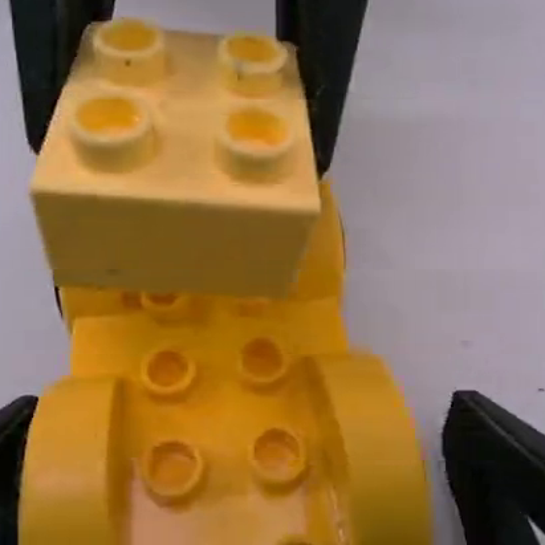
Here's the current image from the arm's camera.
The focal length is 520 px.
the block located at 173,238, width 32 millimeters
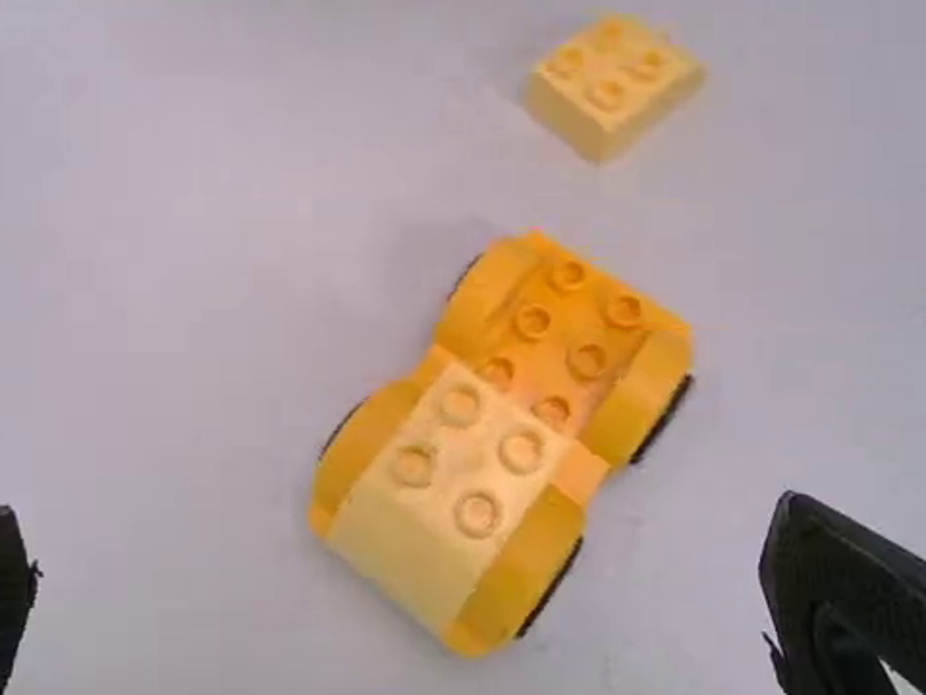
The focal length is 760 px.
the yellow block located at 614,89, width 44 millimeters
